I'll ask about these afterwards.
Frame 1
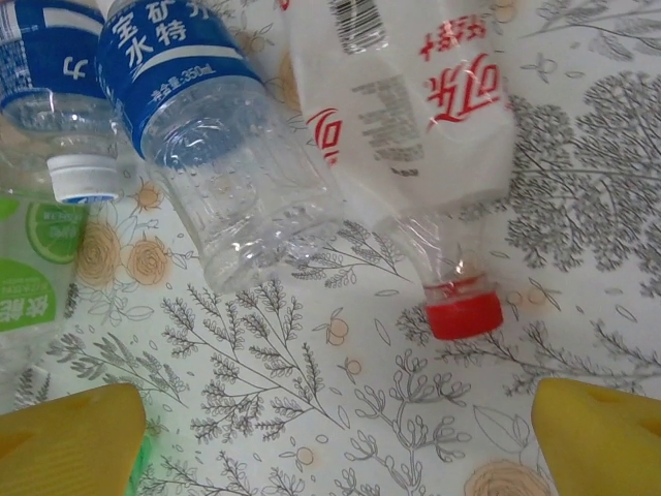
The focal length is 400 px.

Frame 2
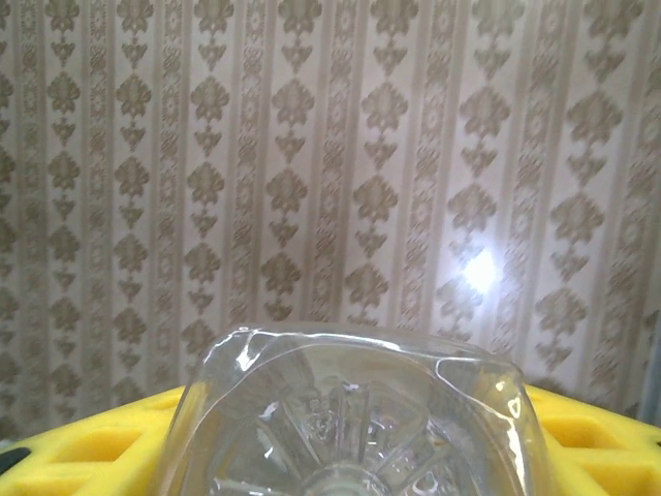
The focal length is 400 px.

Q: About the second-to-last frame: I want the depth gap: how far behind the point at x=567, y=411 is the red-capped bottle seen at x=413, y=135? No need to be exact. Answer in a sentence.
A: Relative to the point at x=567, y=411, the red-capped bottle seen at x=413, y=135 is further back by 8 cm.
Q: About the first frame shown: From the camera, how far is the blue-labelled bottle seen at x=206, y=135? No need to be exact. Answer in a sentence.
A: From the lens, the blue-labelled bottle seen at x=206, y=135 is about 17 cm away.
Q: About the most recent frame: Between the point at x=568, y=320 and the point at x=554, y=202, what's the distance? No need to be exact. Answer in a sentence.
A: As the crow flies, the point at x=568, y=320 to the point at x=554, y=202 is 17 cm.
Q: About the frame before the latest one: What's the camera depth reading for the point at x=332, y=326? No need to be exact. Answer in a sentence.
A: The point at x=332, y=326 is at a depth of 20 cm.
